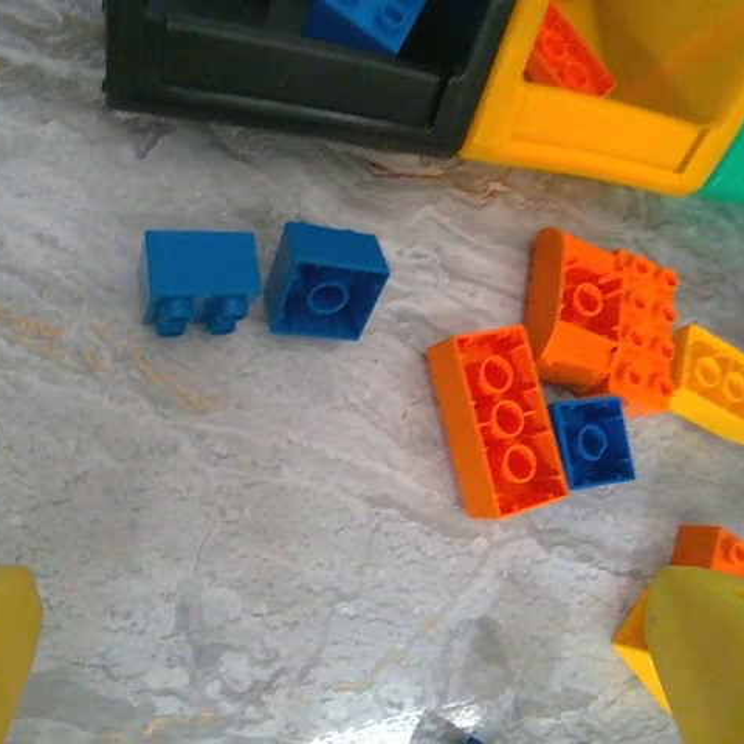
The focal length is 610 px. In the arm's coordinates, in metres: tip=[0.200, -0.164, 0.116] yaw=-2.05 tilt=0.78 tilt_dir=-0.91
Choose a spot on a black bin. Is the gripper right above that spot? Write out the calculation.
Black bin: pixel (279, 76)
Going straight down, the gripper lands at: (212, 564)
Offset right in the picture ≈ 0.005 m
Offset up in the picture ≈ 0.146 m
Picture right, in the arm's axes = (cos(yaw), sin(yaw)) = (cos(-2.05), sin(-2.05)) = (-0.461, -0.887)
Picture up, in the arm's axes = (-sin(yaw), cos(yaw)) = (0.887, -0.461)
Move = offset right × picture right + offset up × picture up = 0.005 × (-0.461, -0.887) + 0.146 × (0.887, -0.461) = (0.127, -0.072) m
New position = tip + move = (0.200, -0.164) + (0.127, -0.072) = (0.327, -0.236) m
Distance to move = √(0.127² + (-0.072)²) = 0.146 m
Lined up (within 0.02 m)? 0.146 ≥ 0.02, so no
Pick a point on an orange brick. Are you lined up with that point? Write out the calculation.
Orange brick: pixel (730, 555)
Going straight down, the gripper lands at: (212, 564)
Offset right in the picture ≈ 0.201 m
Offset up in the picture ≈ -0.001 m
Picture right, in the arm's axes = (cos(yaw), sin(yaw)) = (cos(-2.05), sin(-2.05)) = (-0.461, -0.887)
Picture up, in the arm's axes = (-sin(yaw), cos(yaw)) = (0.887, -0.461)
Move = offset right × picture right + offset up × picture up = 0.201 × (-0.461, -0.887) + (-0.001) × (0.887, -0.461) = (-0.094, -0.178) m
New position = tip + move = (0.200, -0.164) + (-0.094, -0.178) = (0.106, -0.342) m
Distance to move = √((-0.094)² + (-0.178)²) = 0.201 m
Lined up (within 0.02 m)? 0.201 ≥ 0.02, so no
